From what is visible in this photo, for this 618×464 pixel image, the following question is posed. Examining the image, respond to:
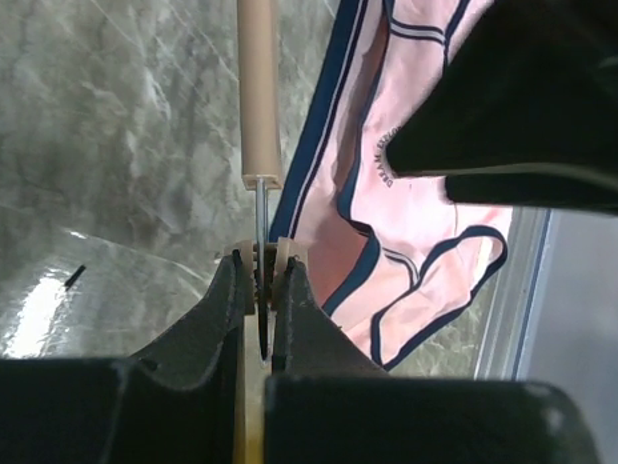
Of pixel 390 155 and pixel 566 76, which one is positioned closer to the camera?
pixel 566 76

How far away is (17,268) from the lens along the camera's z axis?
0.588 feet

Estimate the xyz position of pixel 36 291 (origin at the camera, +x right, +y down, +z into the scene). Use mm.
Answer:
(-98, 21, 184)

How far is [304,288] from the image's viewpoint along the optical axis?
0.387ft

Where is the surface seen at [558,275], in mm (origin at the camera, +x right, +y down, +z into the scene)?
(239, 41, 506)

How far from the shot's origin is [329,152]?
272mm

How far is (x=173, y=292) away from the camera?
0.732 feet

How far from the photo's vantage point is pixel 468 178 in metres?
0.25

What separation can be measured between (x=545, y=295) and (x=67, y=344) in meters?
0.43

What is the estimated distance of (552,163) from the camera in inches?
6.46

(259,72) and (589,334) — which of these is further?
(589,334)

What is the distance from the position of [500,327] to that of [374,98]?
241 mm

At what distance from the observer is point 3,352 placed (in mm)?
179

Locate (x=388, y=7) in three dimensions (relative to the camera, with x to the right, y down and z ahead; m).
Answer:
(0.044, -0.125, 0.286)

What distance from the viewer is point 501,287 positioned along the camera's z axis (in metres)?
0.43

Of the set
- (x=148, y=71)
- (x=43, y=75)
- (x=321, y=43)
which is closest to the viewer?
(x=43, y=75)

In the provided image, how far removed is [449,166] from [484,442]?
0.17 metres

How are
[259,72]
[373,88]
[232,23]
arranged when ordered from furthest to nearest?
[373,88], [232,23], [259,72]

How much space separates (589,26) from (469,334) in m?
0.28

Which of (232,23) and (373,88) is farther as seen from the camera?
(373,88)

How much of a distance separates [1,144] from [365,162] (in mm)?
186

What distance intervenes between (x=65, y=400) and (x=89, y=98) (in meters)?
0.18

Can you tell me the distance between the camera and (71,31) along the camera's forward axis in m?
0.18
